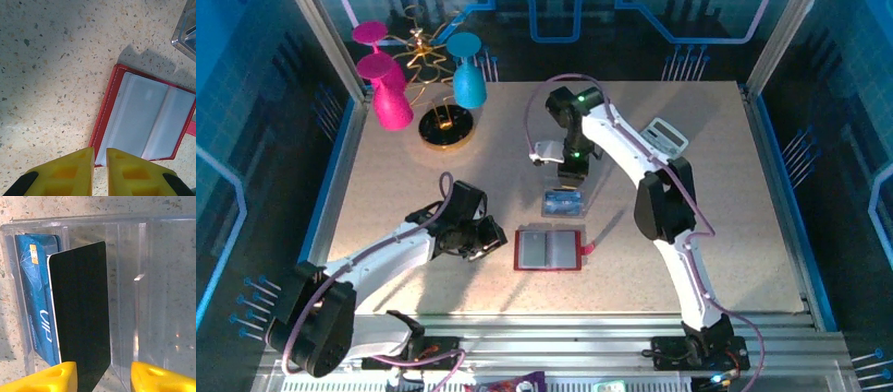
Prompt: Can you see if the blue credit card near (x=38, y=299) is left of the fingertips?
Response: yes

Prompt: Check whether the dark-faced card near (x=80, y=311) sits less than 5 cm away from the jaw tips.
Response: yes

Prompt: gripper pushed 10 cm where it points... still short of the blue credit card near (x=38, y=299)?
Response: no

